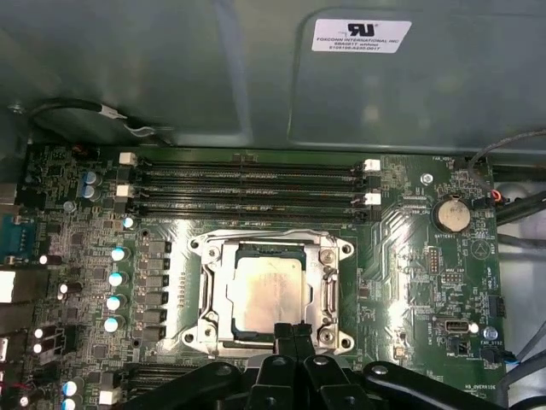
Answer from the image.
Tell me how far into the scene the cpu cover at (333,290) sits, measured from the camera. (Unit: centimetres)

Around 20 centimetres

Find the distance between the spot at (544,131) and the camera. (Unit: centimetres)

Around 18 centimetres

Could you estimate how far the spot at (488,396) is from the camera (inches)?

Around 8 inches

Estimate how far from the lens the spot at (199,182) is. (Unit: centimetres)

Around 22 centimetres

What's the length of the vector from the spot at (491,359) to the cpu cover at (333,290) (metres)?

Around 0.10 metres

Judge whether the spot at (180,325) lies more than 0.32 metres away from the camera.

No

